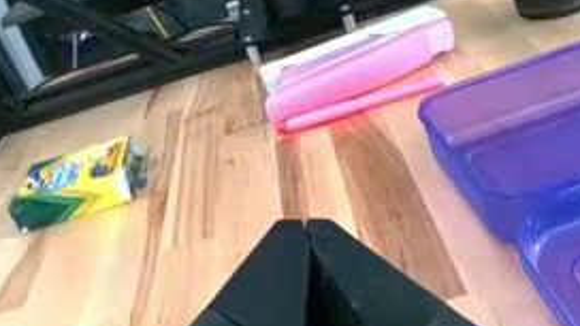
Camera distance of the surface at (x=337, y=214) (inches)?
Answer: 17.5 inches.
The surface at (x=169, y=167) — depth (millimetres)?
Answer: 573 millimetres.
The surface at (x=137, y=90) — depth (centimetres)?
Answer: 75.9 centimetres.
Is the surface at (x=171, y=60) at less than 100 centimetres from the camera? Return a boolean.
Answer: True
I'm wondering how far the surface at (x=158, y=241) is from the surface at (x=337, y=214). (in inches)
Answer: 5.0 inches.
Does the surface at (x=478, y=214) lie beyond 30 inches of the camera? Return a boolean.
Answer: False
